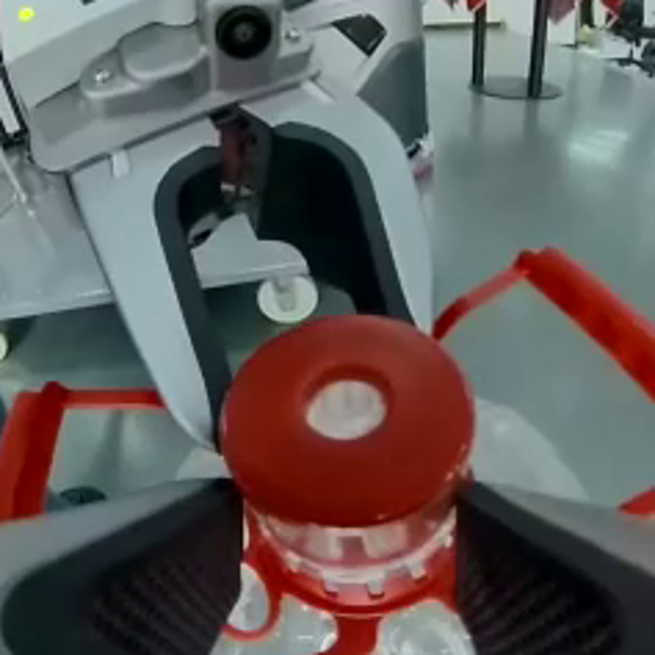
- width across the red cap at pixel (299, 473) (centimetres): 6.1
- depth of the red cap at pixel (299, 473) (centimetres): 8.8
